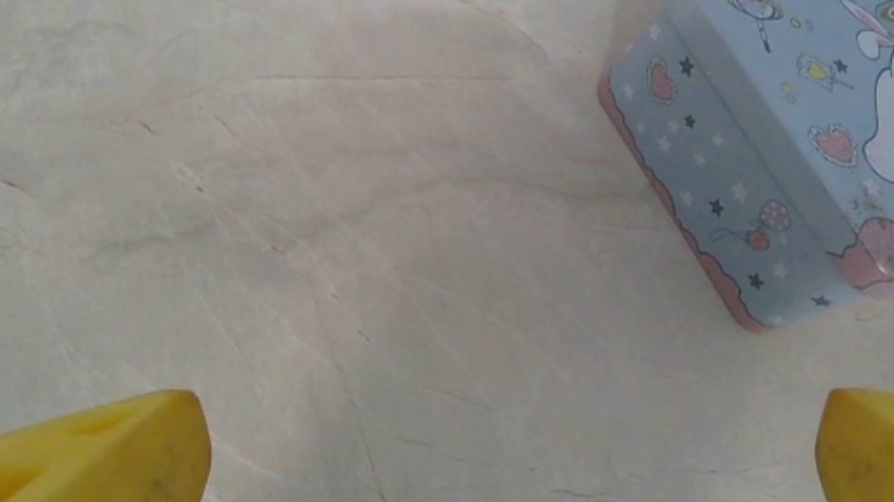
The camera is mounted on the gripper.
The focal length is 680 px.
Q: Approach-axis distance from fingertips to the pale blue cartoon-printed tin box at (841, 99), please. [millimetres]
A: 146 millimeters
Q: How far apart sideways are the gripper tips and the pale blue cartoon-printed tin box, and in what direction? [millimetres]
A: Right by 112 millimeters
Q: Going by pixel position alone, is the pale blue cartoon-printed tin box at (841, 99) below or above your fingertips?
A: Above
